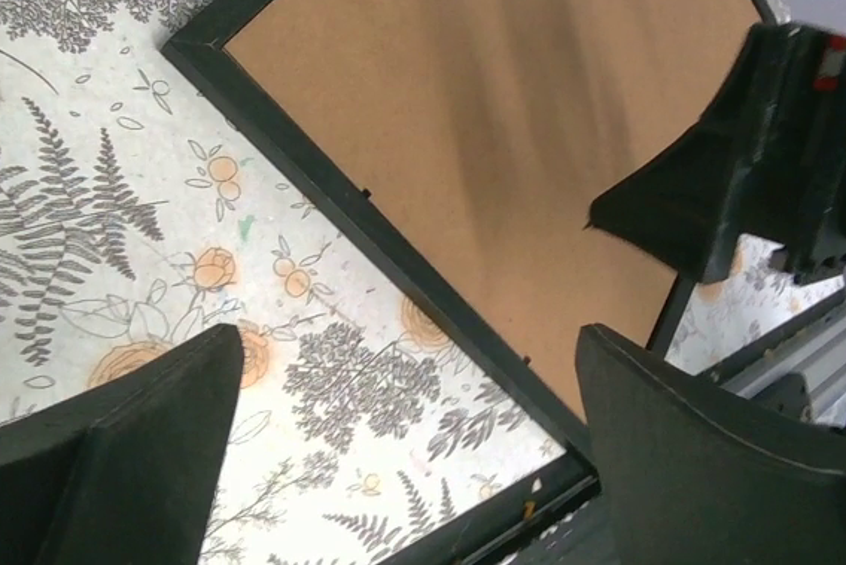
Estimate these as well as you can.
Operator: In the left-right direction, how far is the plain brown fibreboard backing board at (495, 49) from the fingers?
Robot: Close to 44 mm to the right.
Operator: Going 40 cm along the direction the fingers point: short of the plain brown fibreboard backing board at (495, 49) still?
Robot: no
